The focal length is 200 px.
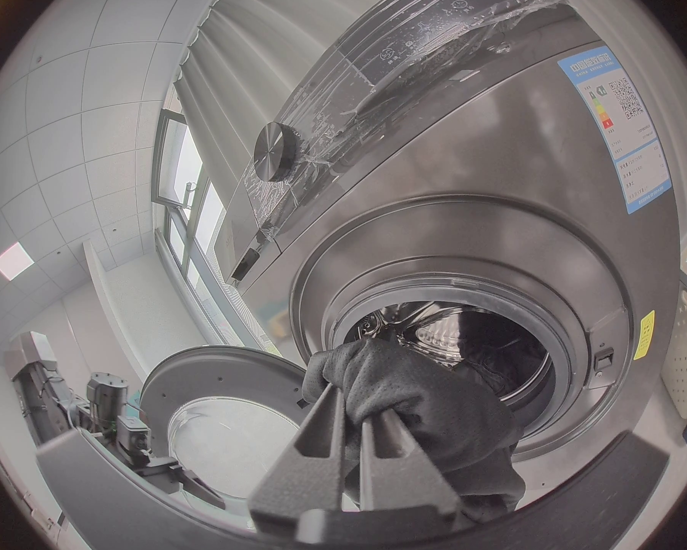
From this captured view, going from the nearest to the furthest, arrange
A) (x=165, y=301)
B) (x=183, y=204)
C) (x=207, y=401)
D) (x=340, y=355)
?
(x=340, y=355) → (x=207, y=401) → (x=183, y=204) → (x=165, y=301)

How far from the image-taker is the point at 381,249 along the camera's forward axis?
0.587 ft

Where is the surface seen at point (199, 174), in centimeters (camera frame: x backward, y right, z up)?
(-159.3, -143.7, 100.3)

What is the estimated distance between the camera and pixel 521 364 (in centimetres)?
29.8

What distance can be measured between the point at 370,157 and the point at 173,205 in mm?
3243

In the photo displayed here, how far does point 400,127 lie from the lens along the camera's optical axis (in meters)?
0.117

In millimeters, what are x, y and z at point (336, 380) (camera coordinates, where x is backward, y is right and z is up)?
(-81, -3, -47)

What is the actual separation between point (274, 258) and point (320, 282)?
7.2cm

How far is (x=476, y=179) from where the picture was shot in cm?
10.9

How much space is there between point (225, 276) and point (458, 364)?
585 mm

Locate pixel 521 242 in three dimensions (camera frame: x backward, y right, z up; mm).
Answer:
(-112, 129, 24)

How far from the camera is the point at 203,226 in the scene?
2.053 m

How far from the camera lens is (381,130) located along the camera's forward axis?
0.406 ft

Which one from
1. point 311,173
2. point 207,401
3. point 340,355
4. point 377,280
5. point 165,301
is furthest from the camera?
point 165,301

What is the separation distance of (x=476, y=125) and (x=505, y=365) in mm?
445

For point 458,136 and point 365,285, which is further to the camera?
point 365,285

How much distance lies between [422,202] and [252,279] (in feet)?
0.923

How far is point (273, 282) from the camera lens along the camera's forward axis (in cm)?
28.3

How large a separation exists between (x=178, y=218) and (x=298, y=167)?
126.59 inches

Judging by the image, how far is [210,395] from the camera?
10.53 inches

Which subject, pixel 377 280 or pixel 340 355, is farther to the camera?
pixel 377 280

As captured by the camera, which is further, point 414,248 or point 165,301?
point 165,301

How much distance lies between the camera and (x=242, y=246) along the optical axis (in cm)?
27.5
